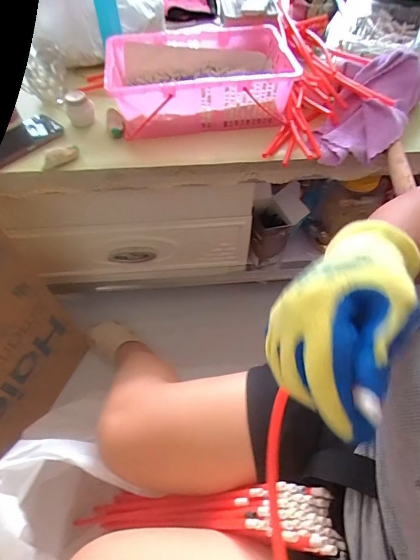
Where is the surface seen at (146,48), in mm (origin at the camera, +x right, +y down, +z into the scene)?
(-126, -456, 685)

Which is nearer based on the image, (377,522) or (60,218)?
(377,522)

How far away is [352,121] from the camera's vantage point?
2.002ft

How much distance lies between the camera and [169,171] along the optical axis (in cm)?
60.4

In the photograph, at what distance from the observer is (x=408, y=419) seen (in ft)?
0.821

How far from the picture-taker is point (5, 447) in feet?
2.282

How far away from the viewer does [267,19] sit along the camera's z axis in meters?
0.716

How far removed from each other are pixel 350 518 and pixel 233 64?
30.82 inches

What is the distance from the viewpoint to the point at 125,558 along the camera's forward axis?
0.318m

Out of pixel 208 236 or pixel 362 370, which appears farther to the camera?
pixel 208 236

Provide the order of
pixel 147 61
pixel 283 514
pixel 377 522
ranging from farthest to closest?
pixel 147 61
pixel 283 514
pixel 377 522

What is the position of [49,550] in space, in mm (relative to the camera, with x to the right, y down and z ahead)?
(-316, 534, 686)

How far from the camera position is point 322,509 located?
1.142ft

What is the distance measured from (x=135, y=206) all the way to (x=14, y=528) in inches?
21.03

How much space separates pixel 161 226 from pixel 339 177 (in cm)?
37.2

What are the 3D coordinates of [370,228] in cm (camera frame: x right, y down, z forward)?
(11.9, -3.8, 25.8)

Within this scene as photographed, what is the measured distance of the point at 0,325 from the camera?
2.027ft

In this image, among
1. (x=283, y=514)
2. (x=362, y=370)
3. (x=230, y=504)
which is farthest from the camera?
(x=230, y=504)

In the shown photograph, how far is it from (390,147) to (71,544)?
97.1 centimetres

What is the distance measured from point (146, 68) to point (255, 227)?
0.401m

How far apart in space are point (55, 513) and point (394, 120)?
988 millimetres

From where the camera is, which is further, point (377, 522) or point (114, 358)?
point (114, 358)

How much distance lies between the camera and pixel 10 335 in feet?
2.115
